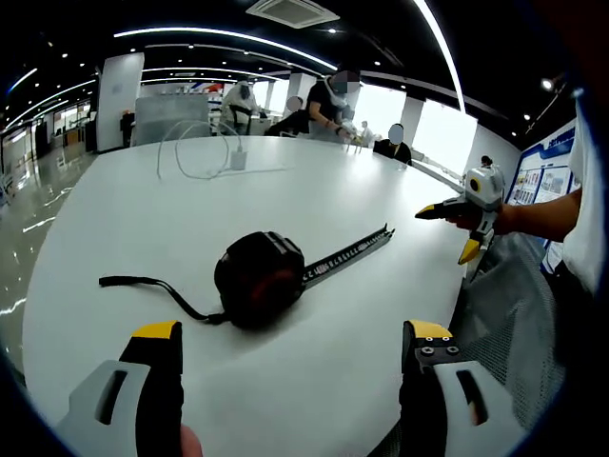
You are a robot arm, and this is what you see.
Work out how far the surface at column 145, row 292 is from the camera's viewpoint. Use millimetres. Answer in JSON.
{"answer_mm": 175}

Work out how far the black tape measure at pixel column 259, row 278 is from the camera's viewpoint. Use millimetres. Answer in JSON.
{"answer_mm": 152}

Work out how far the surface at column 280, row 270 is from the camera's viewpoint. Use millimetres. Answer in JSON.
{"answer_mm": 163}

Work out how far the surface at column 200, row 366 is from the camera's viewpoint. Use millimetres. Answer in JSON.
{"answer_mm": 135}

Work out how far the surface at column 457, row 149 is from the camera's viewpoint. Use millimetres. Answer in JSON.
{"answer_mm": 3616}

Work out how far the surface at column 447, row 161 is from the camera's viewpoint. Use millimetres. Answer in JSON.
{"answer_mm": 3907}

